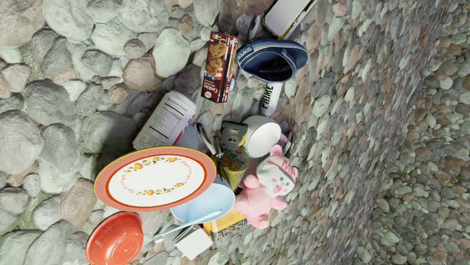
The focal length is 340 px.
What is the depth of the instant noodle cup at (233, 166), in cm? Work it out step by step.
Edges: (235, 148), (235, 191)
Actual size ≈ 11.1 cm
Size in the image = 191 - 148 = 43 px
Distance from the camera = focal length × actual size / size in the image = 340 × 11.1 / 43 = 87.8 cm
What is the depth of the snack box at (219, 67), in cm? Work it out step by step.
Edges: (225, 34), (213, 101)
Actual size ≈ 14.7 cm
Size in the image = √((225 - 213)² + (101 - 34)²) = 68 px
Distance from the camera = focal length × actual size / size in the image = 340 × 14.7 / 68 = 73.5 cm
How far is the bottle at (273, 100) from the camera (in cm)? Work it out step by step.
Edges: (275, 83), (265, 116)
Actual size ≈ 9.7 cm
Size in the image = √((275 - 265)² + (116 - 83)²) = 34 px
Distance from the camera = focal length × actual size / size in the image = 340 × 9.7 / 34 = 97.0 cm
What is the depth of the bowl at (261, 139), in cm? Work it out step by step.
Edges: (257, 115), (257, 158)
Actual size ≈ 11.5 cm
Size in the image = 158 - 115 = 43 px
Distance from the camera = focal length × actual size / size in the image = 340 × 11.5 / 43 = 90.9 cm
